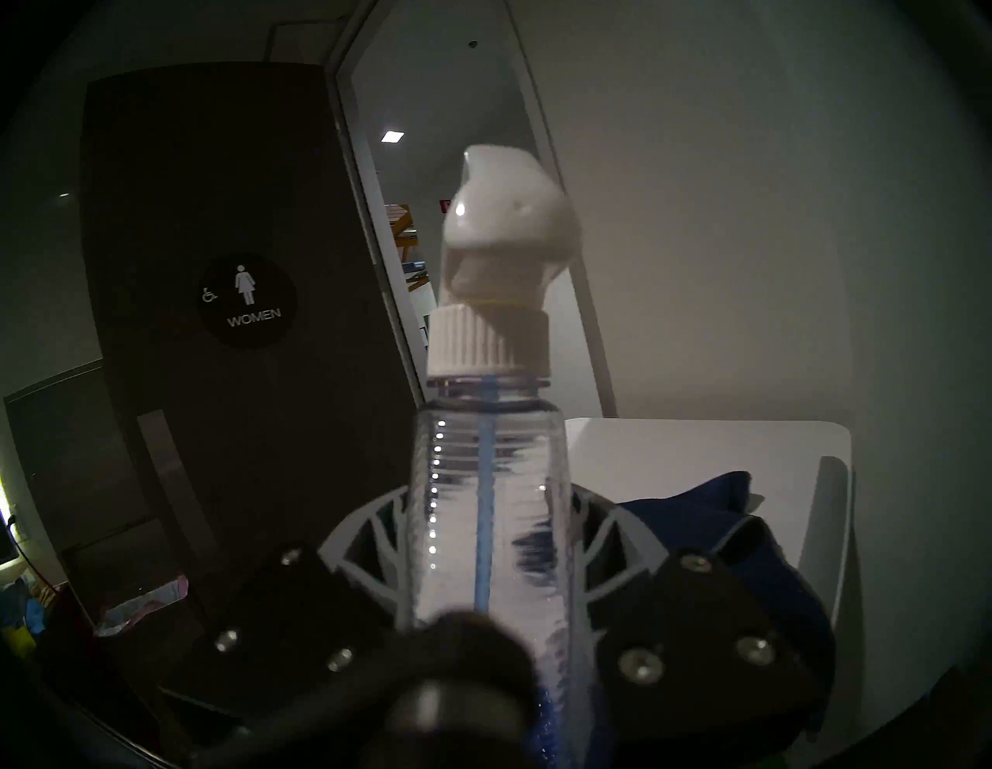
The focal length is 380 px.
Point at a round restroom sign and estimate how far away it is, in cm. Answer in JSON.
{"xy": [246, 300], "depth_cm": 108.0}
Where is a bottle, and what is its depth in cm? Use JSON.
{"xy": [490, 530], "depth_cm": 8.8}
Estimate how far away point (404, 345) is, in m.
1.468
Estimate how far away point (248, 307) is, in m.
1.084
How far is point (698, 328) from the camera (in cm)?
60.2
